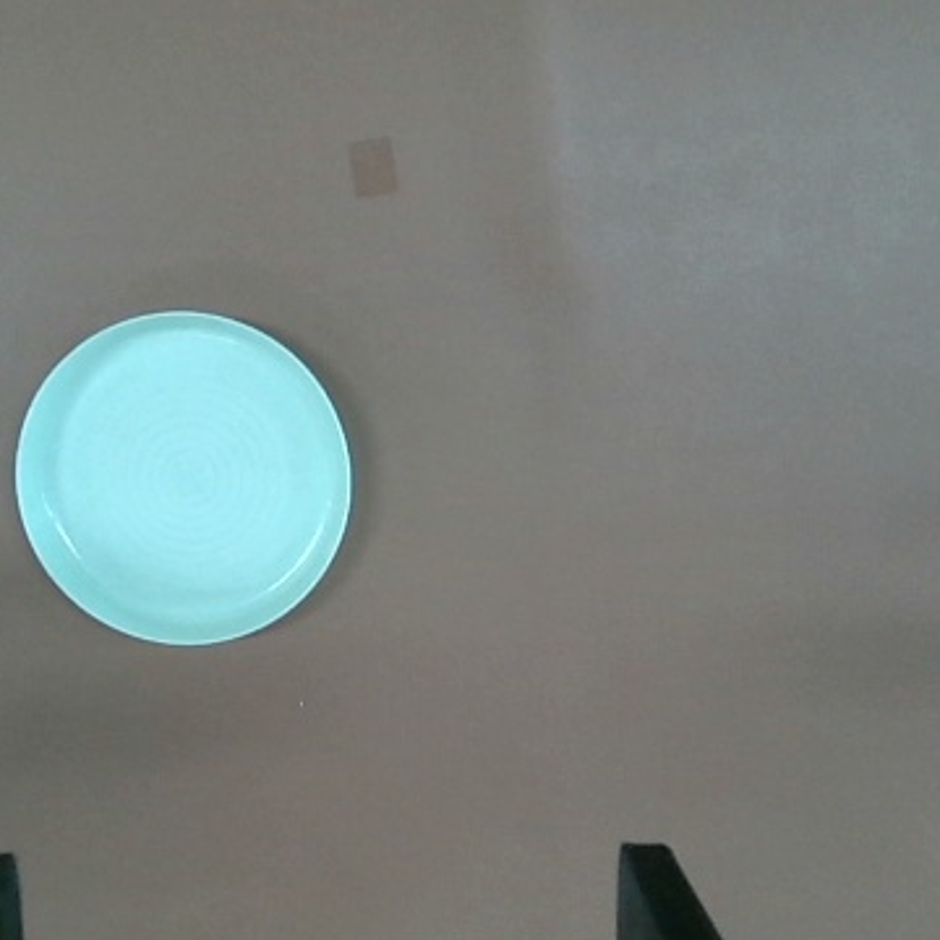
right of the claw: the plate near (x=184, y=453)?
Options: Yes | No
-> No
What depth would a depth sensor at the camera report for the plate?
Options: 57 centimetres | 81 centimetres
-> 57 centimetres
